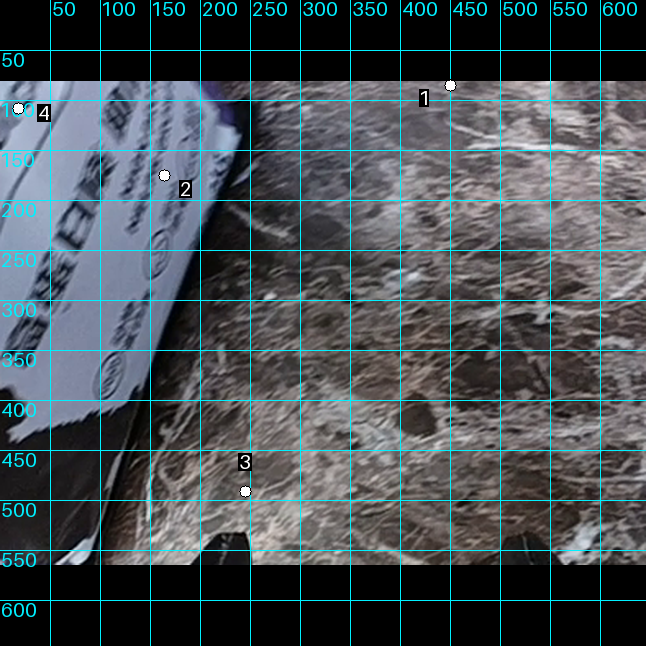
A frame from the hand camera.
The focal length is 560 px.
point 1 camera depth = 25 cm.
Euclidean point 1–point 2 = 15 cm.
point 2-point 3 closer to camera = Point 2.
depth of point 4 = 11 cm.
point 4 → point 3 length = 16 cm.
